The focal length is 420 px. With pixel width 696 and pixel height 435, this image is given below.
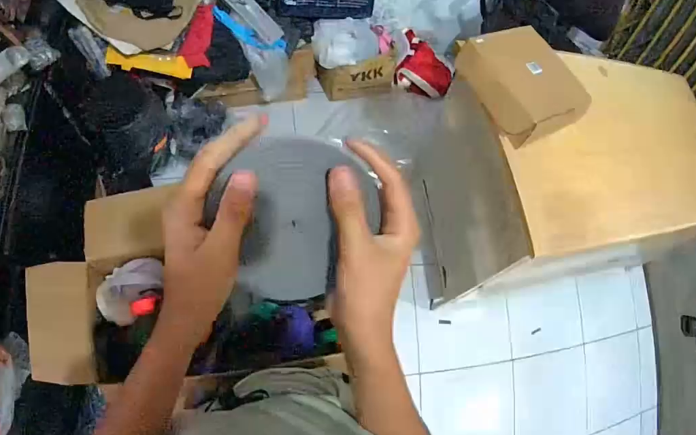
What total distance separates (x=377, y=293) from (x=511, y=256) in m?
0.818

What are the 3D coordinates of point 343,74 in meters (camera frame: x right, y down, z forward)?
(0.001, -0.606, 1.736)

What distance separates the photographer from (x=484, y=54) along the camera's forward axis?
97.1cm

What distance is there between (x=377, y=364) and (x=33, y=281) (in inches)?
31.22

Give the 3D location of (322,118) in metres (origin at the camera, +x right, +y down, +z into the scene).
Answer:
(-0.103, -0.436, 1.830)

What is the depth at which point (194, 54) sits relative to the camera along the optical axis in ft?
4.506

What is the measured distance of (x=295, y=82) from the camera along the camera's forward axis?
1.789m

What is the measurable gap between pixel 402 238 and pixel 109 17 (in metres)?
1.382

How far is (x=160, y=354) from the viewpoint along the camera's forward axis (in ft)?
0.901

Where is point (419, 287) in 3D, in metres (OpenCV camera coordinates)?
(0.289, 0.270, 1.633)

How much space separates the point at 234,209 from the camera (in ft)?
0.871

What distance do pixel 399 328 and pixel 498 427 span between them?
2.028ft

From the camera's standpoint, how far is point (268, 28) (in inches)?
60.46

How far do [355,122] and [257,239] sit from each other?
1572 millimetres

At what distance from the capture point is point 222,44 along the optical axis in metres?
1.468

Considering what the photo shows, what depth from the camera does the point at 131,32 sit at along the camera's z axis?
47.85 inches

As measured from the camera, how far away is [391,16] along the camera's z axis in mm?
1864
